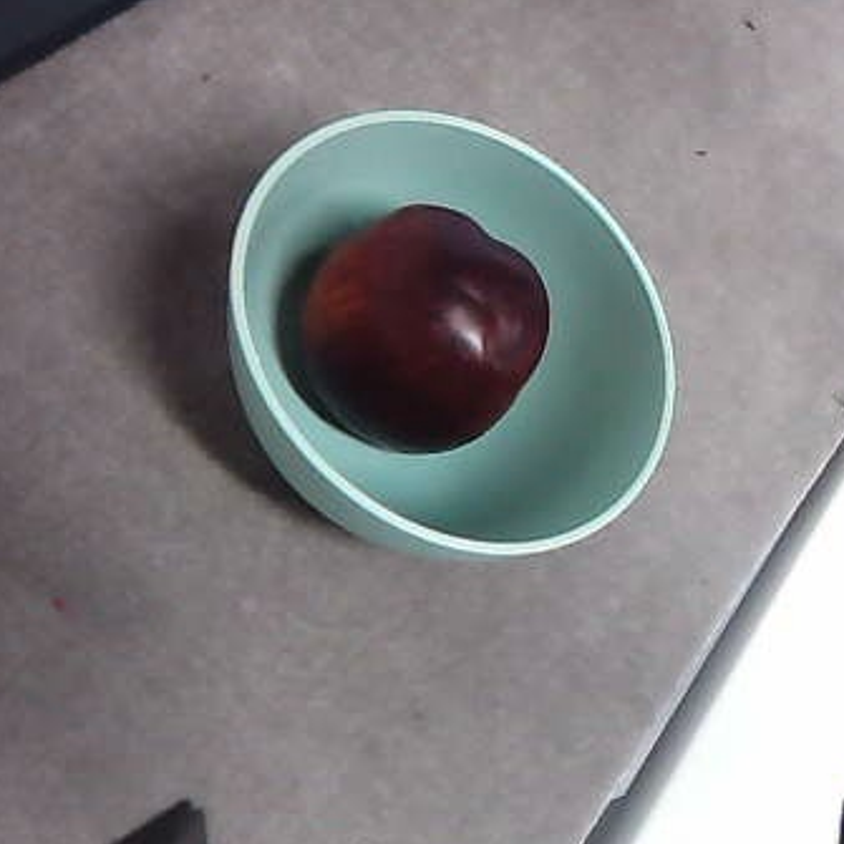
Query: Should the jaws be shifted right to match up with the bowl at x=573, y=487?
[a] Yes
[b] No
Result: [a]
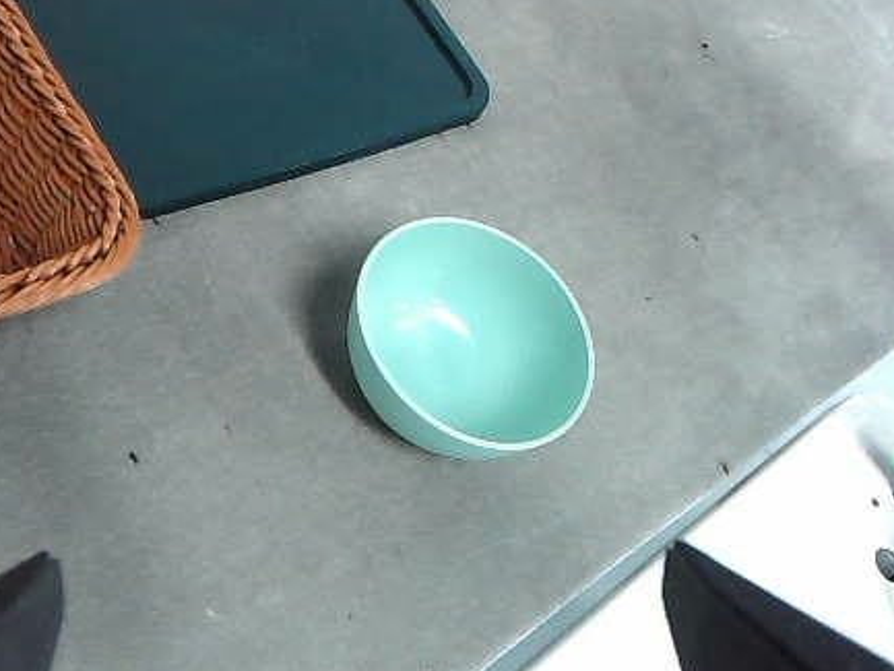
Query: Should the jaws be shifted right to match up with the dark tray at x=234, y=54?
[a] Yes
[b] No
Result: [b]
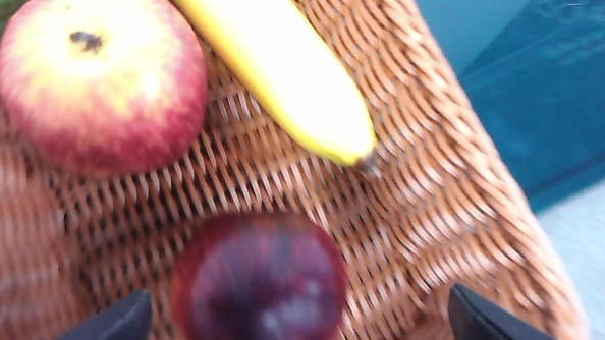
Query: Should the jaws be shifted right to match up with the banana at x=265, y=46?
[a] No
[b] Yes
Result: [a]
